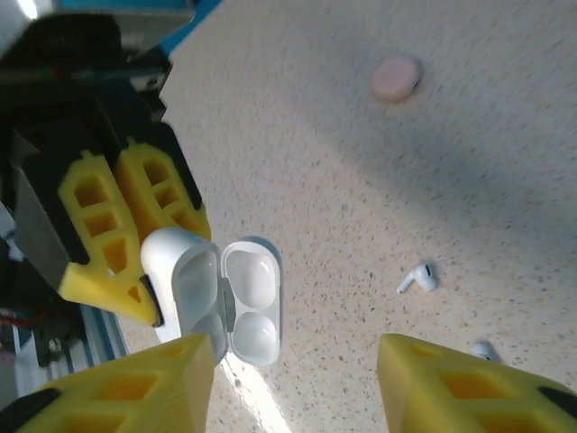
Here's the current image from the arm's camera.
### Was the camera aimed too far right to have the pinkish disc centred?
no

### Suppose the pinkish disc is slid to the right in the camera's view while the gripper stays still. Relative to the gripper, is the pinkish disc moving toward it or away from it?
away from it

### Suppose the picture is drawn on a screen starting at its bottom row. Which shows up first, the pinkish disc or the white earbud at (x=421, y=274)?
the white earbud

### Should a hand pushing the white earbud at (x=421, y=274) toward the gripper rest on its left side, camera's view?
no

### Reading the image from its top edge downward, does the white earbud at (x=421, y=274) come after the pinkish disc?
yes

